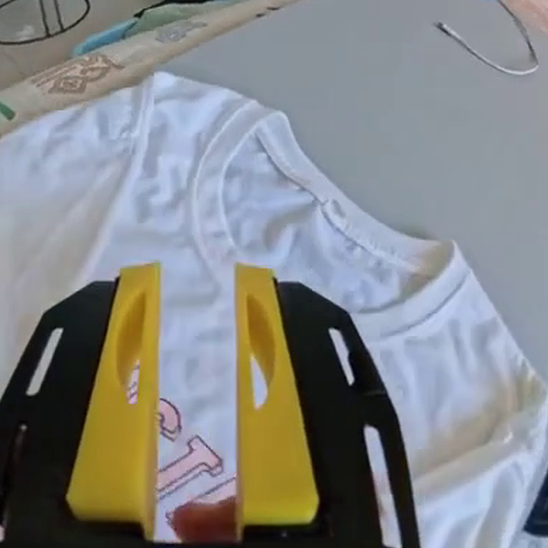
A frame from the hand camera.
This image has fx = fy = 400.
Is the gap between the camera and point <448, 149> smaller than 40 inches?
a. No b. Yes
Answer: b.
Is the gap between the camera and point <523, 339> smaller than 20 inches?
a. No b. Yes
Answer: b.
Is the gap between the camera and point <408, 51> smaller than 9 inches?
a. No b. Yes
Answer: a.
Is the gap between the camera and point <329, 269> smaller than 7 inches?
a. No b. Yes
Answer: a.
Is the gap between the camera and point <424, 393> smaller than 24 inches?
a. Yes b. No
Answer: a.
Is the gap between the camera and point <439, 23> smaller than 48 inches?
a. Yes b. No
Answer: a.
